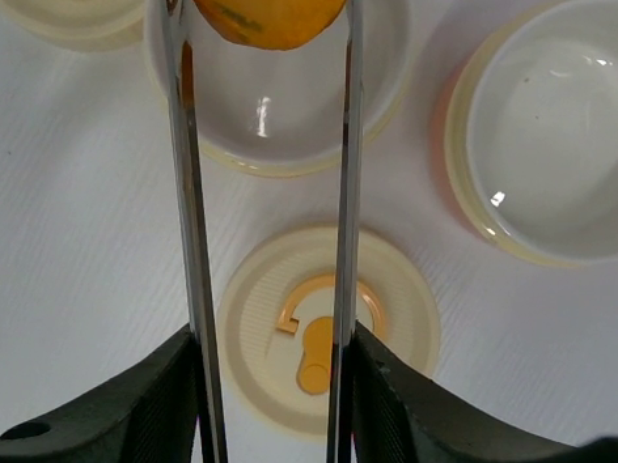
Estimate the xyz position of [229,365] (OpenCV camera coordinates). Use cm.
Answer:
(-4.1, 7.0, 26.3)

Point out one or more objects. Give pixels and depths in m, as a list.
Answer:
- bowl (286, 165): 0.217 m
- tabletop (24, 202): 0.266 m

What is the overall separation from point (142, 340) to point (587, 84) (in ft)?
0.866

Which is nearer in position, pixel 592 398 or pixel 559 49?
pixel 559 49

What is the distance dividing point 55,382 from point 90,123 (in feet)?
0.474

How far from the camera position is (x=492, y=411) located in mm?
287

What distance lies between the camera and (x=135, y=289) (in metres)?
0.273

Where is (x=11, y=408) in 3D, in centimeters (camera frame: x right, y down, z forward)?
(-16.9, 10.1, 27.7)

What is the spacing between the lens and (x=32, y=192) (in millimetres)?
266

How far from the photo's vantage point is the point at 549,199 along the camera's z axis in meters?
0.269

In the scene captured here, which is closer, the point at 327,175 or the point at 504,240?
the point at 504,240

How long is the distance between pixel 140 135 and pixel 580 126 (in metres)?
0.223

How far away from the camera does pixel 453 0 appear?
0.264 meters

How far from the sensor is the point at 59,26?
245mm

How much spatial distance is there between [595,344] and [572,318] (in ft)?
0.066

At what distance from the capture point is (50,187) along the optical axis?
26.6cm

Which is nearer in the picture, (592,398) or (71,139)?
(71,139)

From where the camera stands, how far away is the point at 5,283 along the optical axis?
0.270 meters
